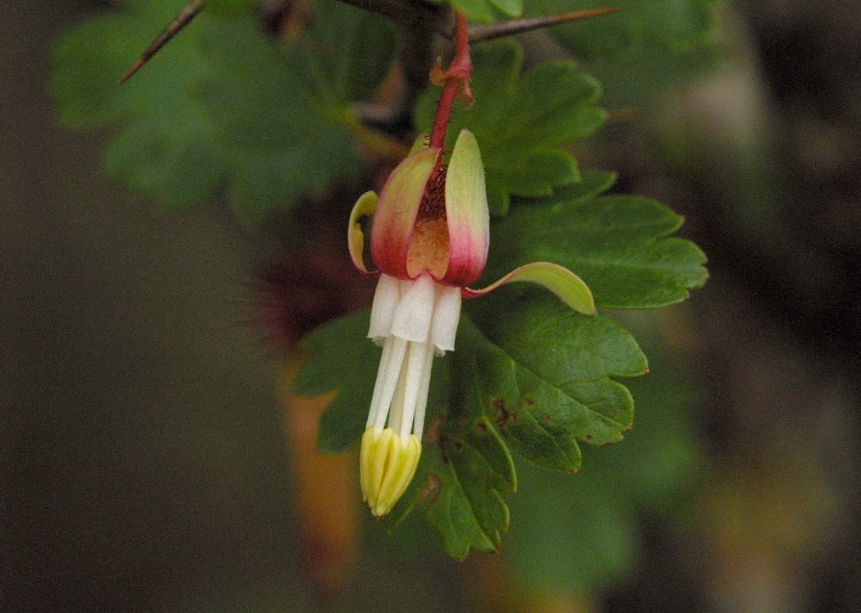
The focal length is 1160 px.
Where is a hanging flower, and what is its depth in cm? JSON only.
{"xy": [427, 297], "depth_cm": 6.7}
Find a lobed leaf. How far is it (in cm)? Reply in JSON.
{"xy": [604, 247], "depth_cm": 7.6}
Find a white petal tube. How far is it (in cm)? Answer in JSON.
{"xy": [383, 308], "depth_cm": 6.7}
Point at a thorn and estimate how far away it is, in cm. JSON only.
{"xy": [533, 24], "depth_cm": 7.3}
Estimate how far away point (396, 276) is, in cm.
6.7
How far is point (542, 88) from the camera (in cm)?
7.9
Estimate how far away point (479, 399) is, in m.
0.073
